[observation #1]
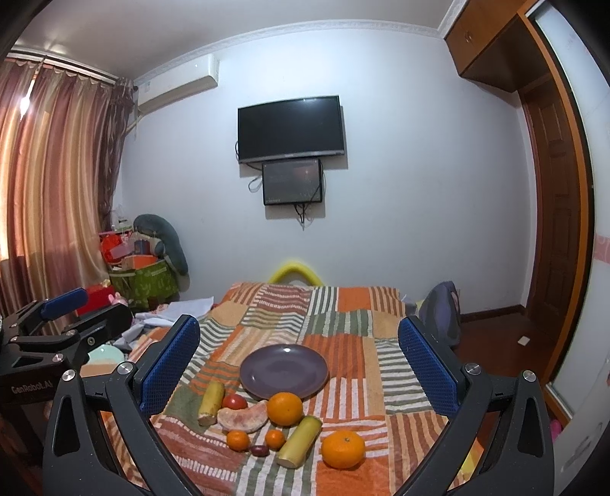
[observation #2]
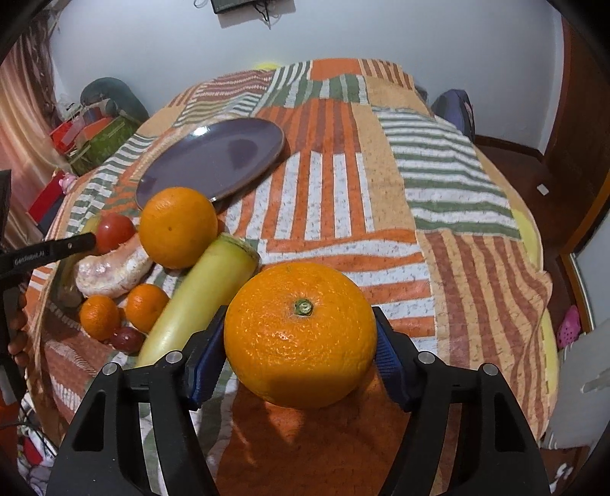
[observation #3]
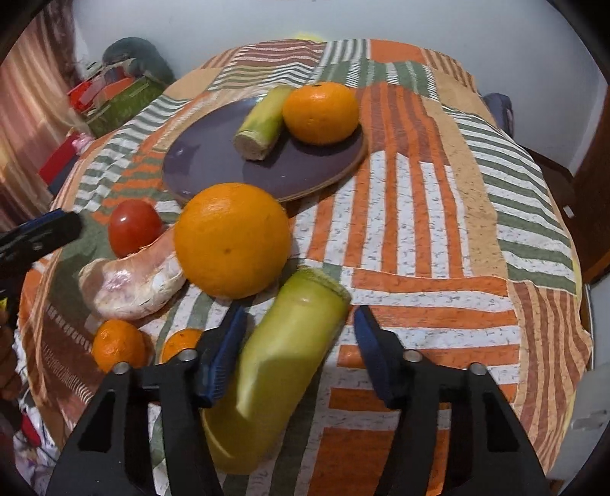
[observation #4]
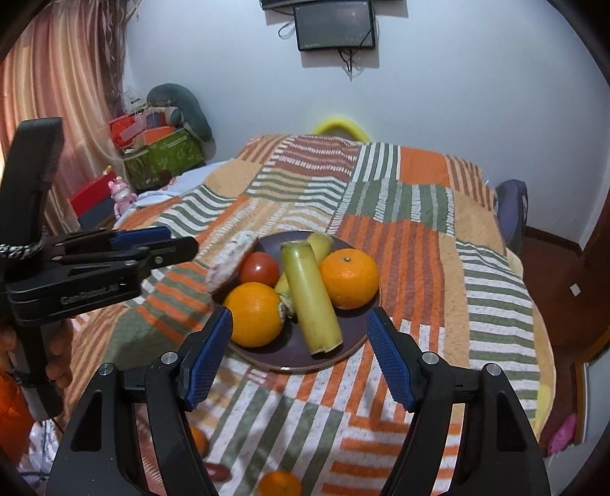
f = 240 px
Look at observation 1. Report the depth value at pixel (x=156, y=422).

Around 0.9 ft.

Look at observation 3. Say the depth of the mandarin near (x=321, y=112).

It's 0.5 ft away.

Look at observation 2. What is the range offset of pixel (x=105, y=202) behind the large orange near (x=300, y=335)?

About 0.7 ft further away.

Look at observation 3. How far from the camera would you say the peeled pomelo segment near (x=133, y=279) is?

0.4 ft or so.

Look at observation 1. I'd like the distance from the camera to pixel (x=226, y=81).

Estimated at 4.8 ft.

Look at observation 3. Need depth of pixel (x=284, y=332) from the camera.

Maybe 0.3 ft.

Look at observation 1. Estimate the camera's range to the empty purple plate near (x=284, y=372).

I'd estimate 1.6 ft.

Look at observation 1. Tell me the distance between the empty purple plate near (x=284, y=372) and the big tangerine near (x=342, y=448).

Somewhere around 0.8 ft.

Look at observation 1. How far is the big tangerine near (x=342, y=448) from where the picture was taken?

It's 0.8 ft away.

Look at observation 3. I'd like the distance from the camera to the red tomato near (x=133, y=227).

Around 0.4 ft.

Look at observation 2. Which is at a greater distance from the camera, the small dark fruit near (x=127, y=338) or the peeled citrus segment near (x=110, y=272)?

the peeled citrus segment

